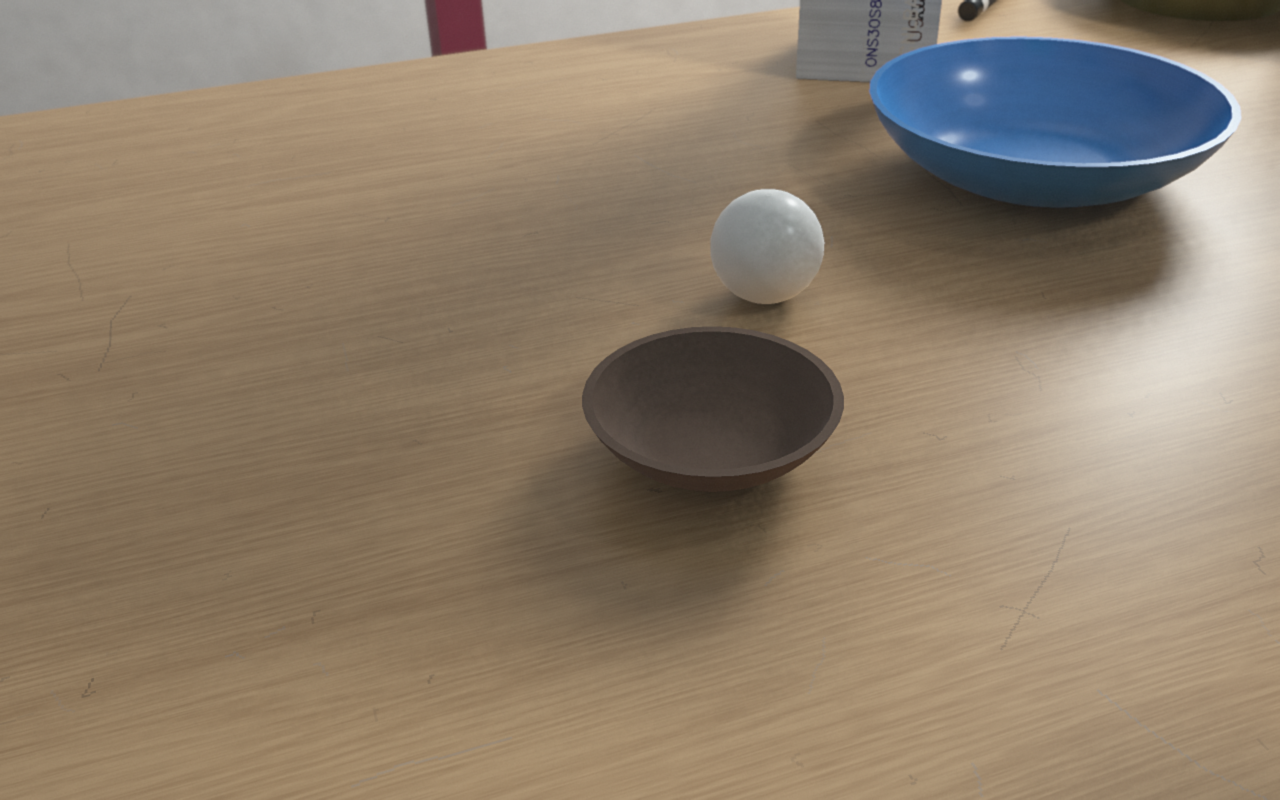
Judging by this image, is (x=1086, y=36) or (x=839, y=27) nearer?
(x=839, y=27)

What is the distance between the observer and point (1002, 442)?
35.2cm

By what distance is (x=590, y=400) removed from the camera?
0.34m

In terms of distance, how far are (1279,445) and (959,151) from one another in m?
0.16

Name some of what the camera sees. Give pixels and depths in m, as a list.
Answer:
- bowl (712, 406): 0.364 m

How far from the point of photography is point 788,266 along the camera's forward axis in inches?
15.66

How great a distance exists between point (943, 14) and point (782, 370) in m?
0.41

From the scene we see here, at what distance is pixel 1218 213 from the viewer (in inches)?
18.50

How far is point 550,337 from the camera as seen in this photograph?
407 millimetres

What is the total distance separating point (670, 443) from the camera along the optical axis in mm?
349

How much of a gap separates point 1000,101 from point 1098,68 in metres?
0.04

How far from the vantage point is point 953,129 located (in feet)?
1.74

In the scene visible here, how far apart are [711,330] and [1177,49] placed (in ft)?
1.32

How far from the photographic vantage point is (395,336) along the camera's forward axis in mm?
411

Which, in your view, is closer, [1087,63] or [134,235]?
[134,235]

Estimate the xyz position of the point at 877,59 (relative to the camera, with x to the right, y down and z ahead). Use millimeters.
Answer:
(119, -170, 591)

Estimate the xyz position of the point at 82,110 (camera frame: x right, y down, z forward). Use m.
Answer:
(-0.282, -0.146, 0.597)
